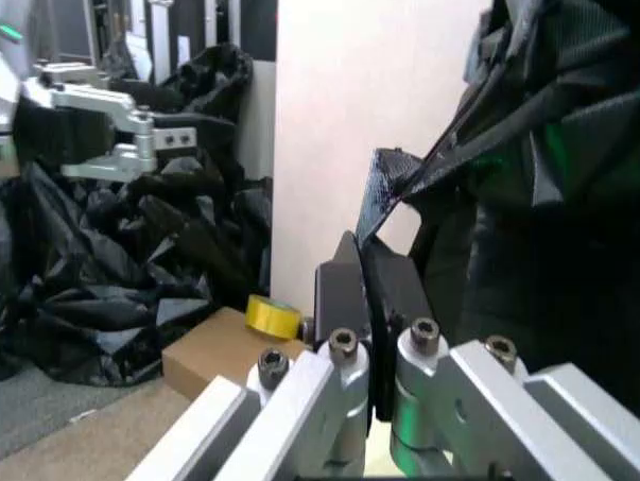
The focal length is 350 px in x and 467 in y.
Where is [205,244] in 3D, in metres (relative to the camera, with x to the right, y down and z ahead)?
(-0.254, 0.007, 0.767)

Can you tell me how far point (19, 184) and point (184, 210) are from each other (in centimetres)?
33.6

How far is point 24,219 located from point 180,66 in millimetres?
526

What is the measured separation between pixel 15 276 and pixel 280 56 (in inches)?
24.67

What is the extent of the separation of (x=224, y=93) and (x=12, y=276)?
591 mm

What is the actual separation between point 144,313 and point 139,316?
12mm

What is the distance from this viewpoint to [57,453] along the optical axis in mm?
547

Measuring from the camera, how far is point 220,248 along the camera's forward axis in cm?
79.1

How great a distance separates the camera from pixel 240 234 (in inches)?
37.09

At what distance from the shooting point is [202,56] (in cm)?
106.5

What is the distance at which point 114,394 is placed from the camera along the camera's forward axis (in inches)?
25.89

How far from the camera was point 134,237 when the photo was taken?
73.6 cm

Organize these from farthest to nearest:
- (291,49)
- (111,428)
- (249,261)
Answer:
(249,261) → (291,49) → (111,428)

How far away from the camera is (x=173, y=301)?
2.420 feet

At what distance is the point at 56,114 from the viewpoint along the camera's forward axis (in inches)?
8.00

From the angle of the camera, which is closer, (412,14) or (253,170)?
(412,14)

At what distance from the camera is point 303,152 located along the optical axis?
0.74m

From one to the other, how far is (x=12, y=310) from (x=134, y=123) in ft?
2.25

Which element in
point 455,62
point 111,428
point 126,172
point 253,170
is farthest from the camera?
point 253,170

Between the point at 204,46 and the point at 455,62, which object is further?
the point at 204,46

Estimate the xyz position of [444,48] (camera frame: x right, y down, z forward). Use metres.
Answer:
(0.180, -0.208, 0.500)

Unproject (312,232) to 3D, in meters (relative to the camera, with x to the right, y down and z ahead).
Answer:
(-0.016, -0.014, 0.747)

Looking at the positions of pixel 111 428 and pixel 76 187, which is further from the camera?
pixel 76 187
